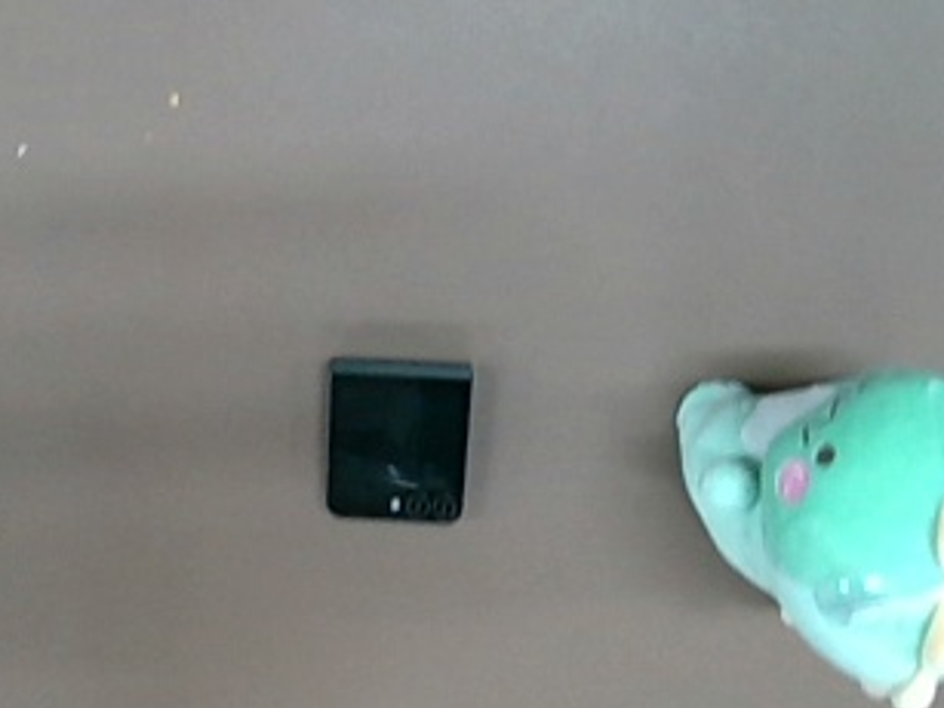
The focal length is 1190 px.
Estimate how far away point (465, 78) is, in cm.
56.2
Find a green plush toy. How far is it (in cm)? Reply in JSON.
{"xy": [874, 531], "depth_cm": 44.0}
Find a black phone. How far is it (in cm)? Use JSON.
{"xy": [401, 438], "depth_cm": 60.8}
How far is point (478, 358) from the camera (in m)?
0.60
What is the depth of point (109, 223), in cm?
59.5
